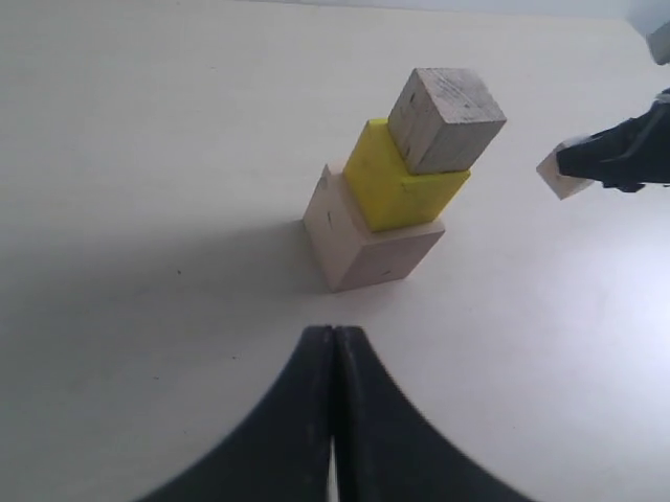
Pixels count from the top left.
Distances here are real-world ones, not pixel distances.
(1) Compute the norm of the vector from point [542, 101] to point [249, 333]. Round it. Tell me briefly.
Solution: Straight-line distance, point [542, 101] to point [249, 333]: 21 in.
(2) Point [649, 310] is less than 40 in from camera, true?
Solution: Yes.
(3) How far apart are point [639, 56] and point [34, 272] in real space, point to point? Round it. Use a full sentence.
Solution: The distance of point [639, 56] from point [34, 272] is about 38 in.
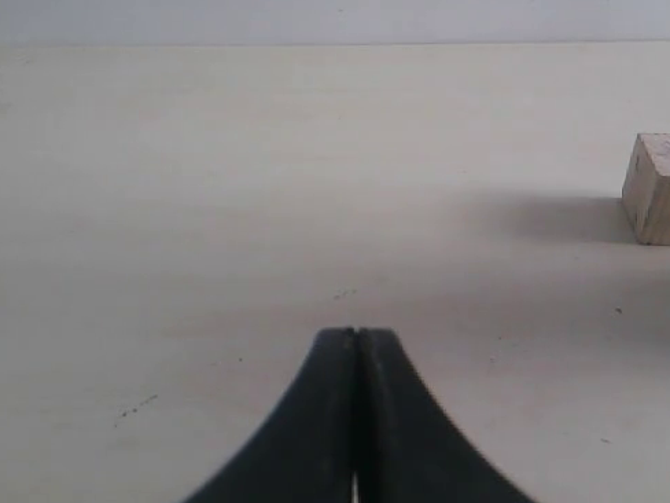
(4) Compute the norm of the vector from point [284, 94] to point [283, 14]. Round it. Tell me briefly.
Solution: Straight-line distance, point [284, 94] to point [283, 14]: 4 in.
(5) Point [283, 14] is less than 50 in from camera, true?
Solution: Yes.
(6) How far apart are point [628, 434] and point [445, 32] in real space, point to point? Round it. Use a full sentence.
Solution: The distance of point [628, 434] from point [445, 32] is about 17 in.
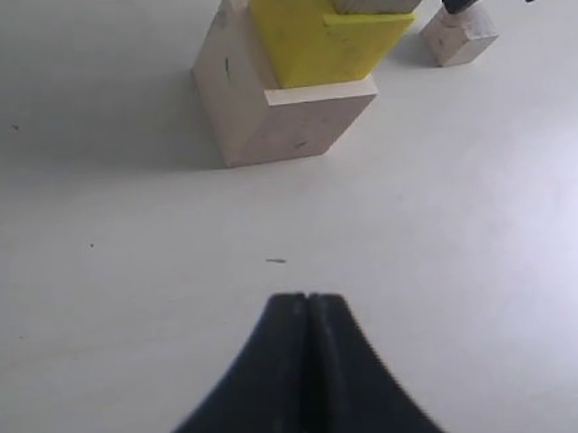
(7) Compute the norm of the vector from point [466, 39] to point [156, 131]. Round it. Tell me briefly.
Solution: Straight-line distance, point [466, 39] to point [156, 131]: 11 in.
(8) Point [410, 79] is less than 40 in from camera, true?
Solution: Yes.
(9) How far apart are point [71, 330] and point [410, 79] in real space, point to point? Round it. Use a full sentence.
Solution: The distance of point [71, 330] from point [410, 79] is about 13 in.
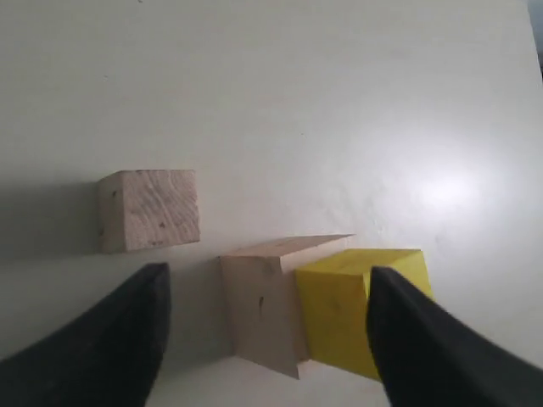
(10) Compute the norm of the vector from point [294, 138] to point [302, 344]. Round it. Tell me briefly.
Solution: Straight-line distance, point [294, 138] to point [302, 344]: 8 in.
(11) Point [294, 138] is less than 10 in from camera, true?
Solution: No.
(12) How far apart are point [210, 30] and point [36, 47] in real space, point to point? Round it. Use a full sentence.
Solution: The distance of point [210, 30] from point [36, 47] is about 6 in.
